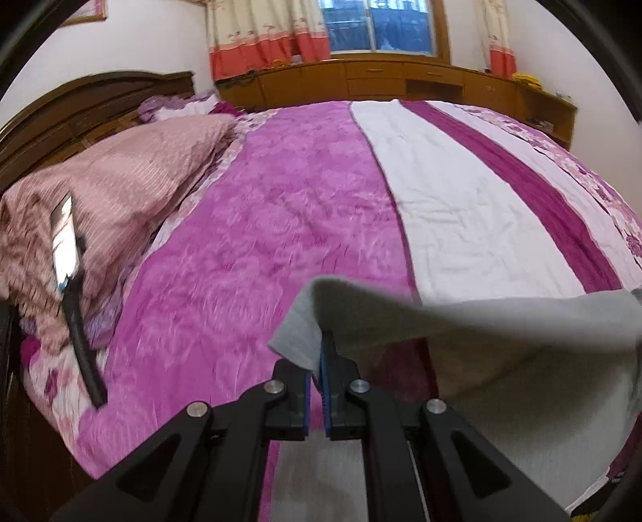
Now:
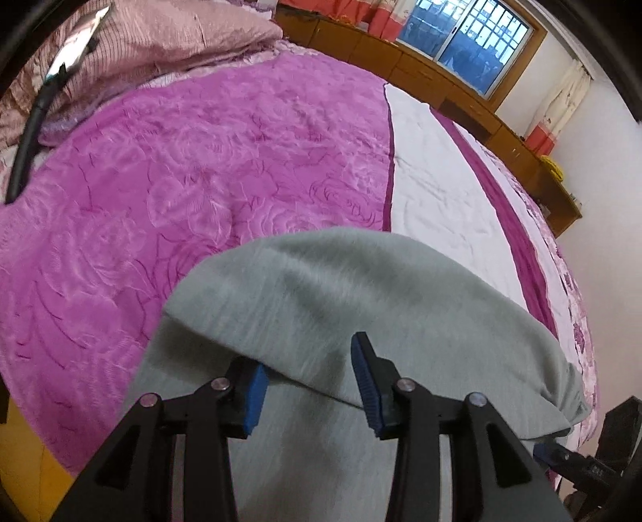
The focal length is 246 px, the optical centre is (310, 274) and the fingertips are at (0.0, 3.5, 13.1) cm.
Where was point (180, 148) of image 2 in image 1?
[216, 319]
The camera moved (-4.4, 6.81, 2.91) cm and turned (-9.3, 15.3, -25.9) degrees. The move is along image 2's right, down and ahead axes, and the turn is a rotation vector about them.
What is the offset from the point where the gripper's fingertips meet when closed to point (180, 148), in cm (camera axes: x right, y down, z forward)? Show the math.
Same point in image 1: (216, 319)
Lens distortion: too large to triangulate
Depth ≈ 19.0 cm
Right of the camera ≈ -12.5 cm
Down from the camera ≈ -12.1 cm
Offset = (right, down, depth) - fingertips = (-12.5, -12.1, 19.0) - (0.0, 3.5, 13.1) = (-12.5, -15.6, 5.9) cm
Between the fingers? no
